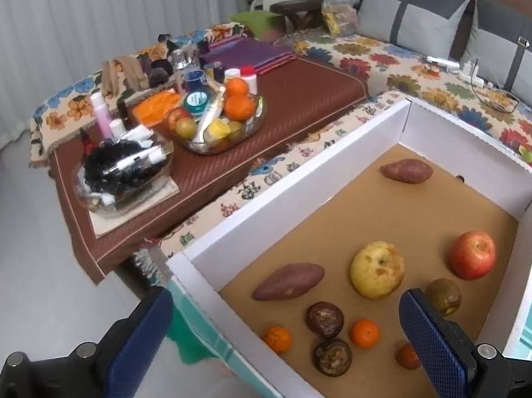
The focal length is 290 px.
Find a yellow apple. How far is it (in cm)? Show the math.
Location: (377, 269)
Edges: (354, 290), (399, 251)
Apparent span = sqrt((399 - 354)**2 + (290 - 251)**2) = 60 px
Physical span ~ 6.9 cm
Distance from the camera = focal length * physical span / apparent span = 290 * 6.9 / 60 = 33.4 cm
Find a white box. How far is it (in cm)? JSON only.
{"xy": [241, 217], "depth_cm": 29.4}
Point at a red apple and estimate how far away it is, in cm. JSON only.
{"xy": [472, 254], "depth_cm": 31.2}
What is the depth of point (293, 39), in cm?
122.0
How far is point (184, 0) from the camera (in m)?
2.110
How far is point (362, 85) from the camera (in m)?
0.898
